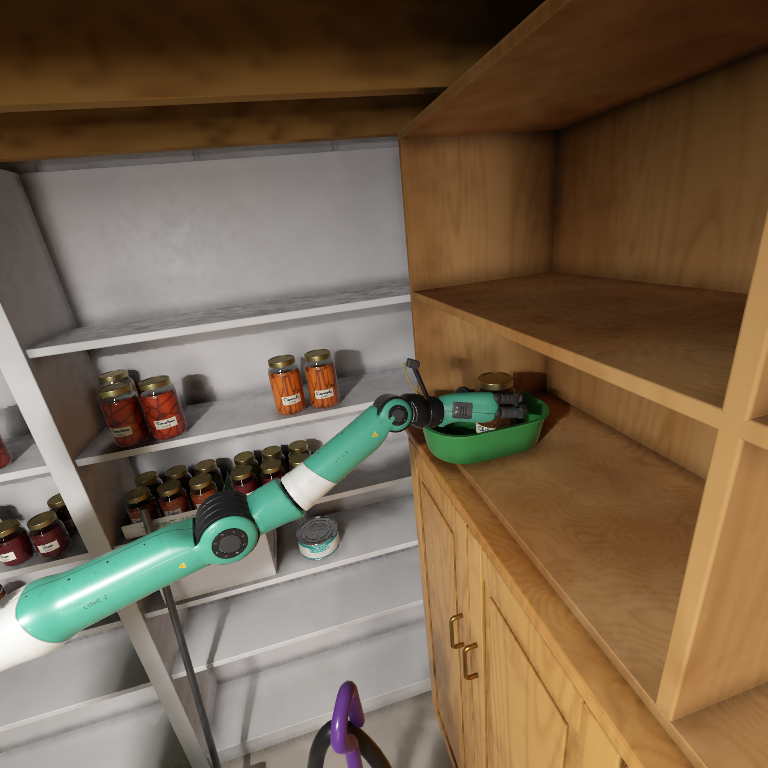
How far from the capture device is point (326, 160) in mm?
1226

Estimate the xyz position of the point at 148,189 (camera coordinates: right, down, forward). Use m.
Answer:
(-0.676, -0.558, 1.141)

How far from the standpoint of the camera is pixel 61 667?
1.462 m

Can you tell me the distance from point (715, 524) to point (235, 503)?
0.661 meters

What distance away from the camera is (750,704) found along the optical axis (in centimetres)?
42.4

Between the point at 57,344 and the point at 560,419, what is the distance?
128.5 cm

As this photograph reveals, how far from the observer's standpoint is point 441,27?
28.72 inches

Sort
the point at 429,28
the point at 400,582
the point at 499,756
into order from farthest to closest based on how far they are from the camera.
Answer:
the point at 400,582 → the point at 499,756 → the point at 429,28

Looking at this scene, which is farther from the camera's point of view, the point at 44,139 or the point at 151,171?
the point at 151,171

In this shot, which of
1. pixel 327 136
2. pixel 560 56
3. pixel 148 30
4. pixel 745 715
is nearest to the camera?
pixel 745 715

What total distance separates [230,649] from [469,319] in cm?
150.3

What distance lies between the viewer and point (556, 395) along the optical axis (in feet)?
3.832

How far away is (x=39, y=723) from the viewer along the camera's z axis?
165.1cm

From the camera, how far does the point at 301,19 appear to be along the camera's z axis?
67.6 centimetres

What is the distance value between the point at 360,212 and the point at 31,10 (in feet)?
2.742

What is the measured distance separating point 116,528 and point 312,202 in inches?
46.24

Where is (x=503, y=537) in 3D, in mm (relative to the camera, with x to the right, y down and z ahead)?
(211, 271, 703)

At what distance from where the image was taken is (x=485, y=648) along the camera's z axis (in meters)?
0.851

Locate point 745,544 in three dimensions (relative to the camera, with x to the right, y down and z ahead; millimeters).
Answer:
(308, 137, 339)

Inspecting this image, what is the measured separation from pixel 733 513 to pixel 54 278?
5.002ft

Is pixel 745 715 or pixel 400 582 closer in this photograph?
pixel 745 715

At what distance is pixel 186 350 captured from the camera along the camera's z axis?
4.295 feet

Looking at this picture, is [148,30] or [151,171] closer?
[148,30]
